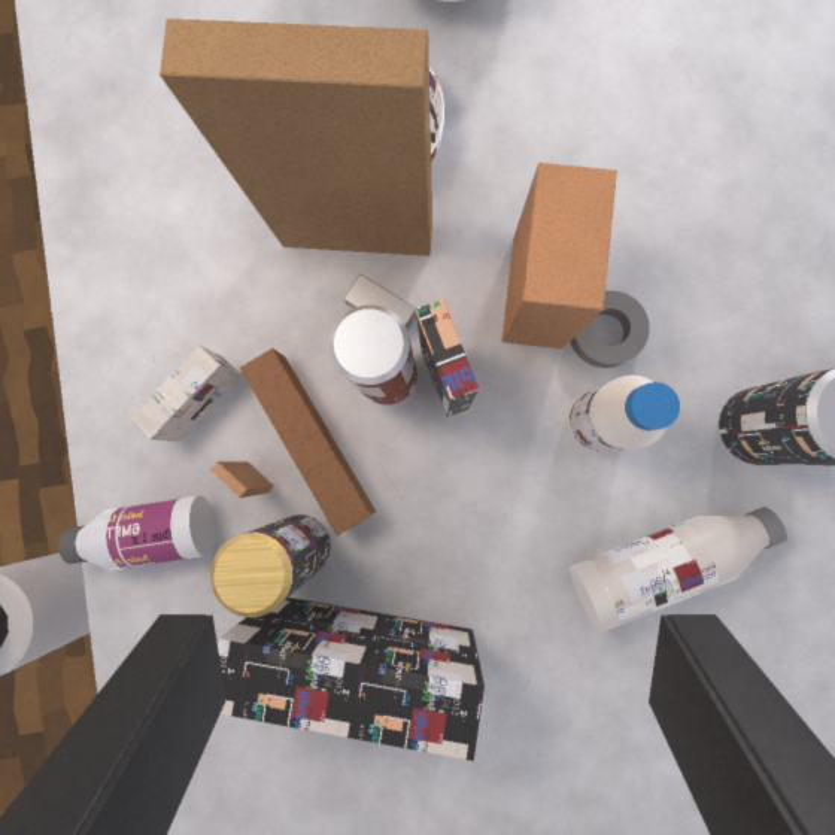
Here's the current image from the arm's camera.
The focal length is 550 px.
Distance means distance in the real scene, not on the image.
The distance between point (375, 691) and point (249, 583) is 105 mm.
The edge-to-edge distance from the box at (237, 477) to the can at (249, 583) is 27 mm.
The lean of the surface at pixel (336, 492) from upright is 90 degrees.
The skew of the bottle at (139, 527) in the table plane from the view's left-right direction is 9 degrees.
